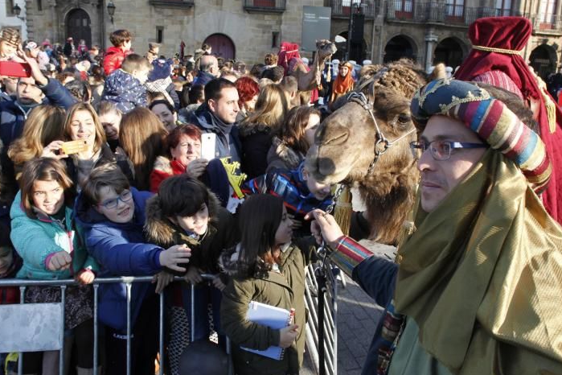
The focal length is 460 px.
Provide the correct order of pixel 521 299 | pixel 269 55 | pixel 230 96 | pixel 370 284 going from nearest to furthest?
1. pixel 521 299
2. pixel 370 284
3. pixel 230 96
4. pixel 269 55

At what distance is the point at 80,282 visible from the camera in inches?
103

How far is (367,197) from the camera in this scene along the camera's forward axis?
2.84 meters

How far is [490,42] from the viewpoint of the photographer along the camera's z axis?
8.85ft

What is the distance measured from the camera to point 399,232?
2856 millimetres

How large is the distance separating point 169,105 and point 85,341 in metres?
2.59

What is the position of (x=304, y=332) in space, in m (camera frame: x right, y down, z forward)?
(0.14, 0.87, 2.81)

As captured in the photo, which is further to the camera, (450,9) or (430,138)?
(450,9)

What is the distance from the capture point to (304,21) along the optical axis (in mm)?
22162

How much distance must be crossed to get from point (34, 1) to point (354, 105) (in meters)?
32.9

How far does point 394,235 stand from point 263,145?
1.62 m

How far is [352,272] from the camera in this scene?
2.00 metres

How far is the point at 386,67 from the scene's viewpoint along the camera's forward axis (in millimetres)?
2988

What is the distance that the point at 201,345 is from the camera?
87.8 inches

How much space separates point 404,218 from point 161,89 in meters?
4.70

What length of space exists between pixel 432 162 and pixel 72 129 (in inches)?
118

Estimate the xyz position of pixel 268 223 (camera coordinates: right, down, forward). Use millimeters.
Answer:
(-64, 183, 2382)

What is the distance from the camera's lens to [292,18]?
84.7ft

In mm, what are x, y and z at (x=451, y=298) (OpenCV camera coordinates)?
(407, 263, 1128)

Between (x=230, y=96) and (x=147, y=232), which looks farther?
(x=230, y=96)

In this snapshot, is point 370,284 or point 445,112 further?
point 370,284

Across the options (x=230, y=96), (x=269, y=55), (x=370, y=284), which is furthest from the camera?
(x=269, y=55)

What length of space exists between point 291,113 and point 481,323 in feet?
8.55
